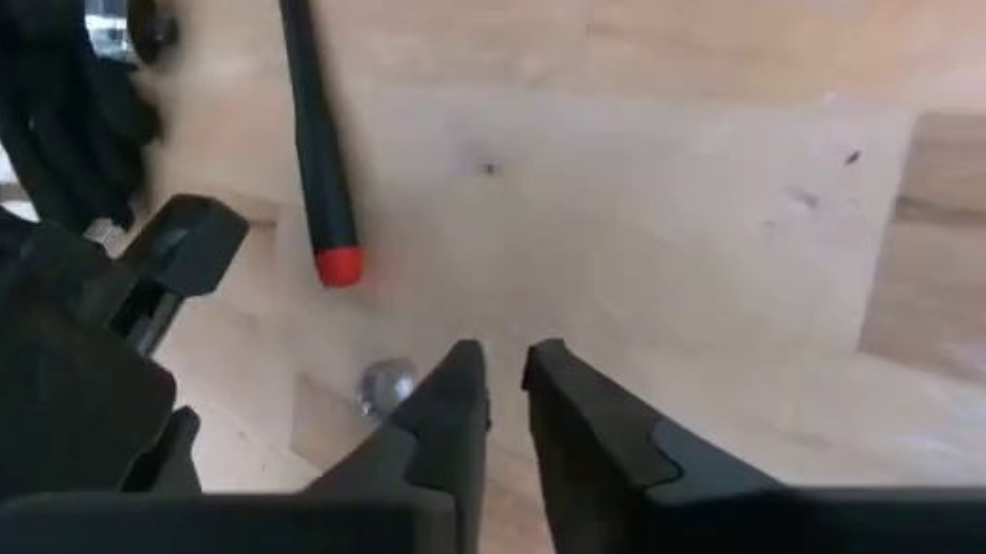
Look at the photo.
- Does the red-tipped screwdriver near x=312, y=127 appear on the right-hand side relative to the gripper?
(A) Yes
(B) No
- B
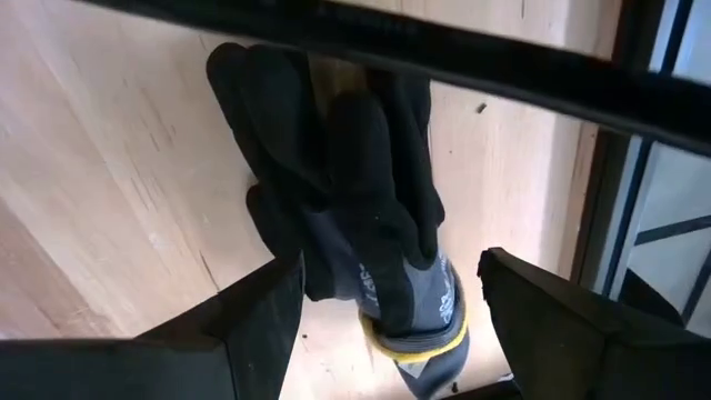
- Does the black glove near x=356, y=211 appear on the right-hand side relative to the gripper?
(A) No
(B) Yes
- A
